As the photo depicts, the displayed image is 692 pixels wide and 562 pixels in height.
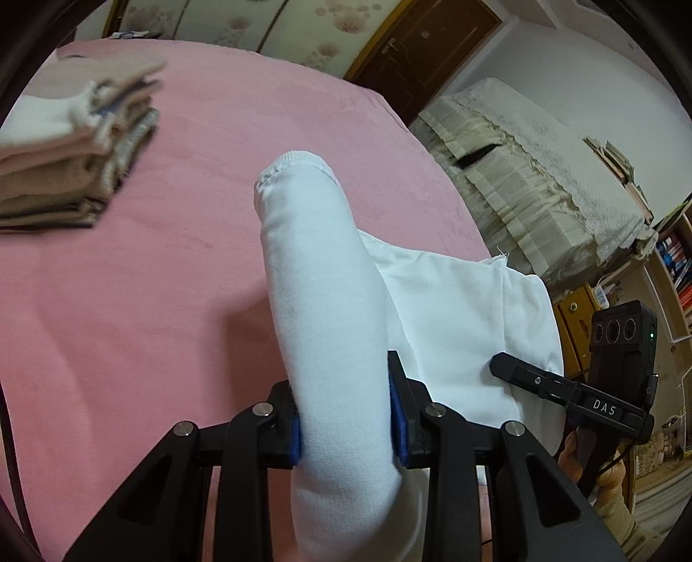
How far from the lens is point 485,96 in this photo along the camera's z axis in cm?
132.6

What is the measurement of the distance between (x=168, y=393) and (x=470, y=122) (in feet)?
6.148

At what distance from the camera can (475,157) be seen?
3.971ft

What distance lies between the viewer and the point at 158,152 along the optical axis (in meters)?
0.326

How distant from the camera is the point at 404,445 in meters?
0.070

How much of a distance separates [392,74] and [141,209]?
2.891 meters

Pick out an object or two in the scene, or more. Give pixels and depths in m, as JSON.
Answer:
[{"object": "pink blanket", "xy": [130, 303], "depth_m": 0.211}]

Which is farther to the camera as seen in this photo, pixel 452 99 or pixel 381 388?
pixel 452 99

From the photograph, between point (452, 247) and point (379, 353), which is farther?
point (452, 247)

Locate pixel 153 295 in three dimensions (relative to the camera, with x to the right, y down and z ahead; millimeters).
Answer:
(-201, 3, 229)

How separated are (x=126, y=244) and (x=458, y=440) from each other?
0.354m

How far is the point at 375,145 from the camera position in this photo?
0.768 metres

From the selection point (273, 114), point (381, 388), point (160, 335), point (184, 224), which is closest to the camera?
point (381, 388)

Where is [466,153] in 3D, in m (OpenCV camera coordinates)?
(0.681, -0.779, 1.234)

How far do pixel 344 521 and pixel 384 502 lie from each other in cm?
1.6

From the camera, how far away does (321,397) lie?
0.264 feet

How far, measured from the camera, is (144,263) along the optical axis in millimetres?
238

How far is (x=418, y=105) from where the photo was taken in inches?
93.62
